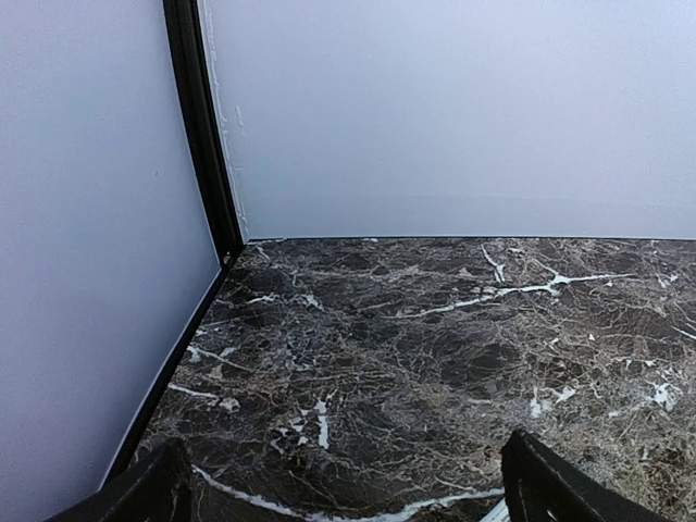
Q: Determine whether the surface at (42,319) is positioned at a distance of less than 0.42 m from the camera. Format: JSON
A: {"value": true}
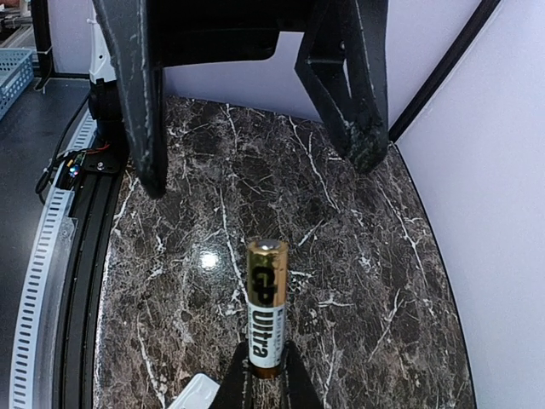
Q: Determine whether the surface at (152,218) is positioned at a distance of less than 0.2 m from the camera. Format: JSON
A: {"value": false}
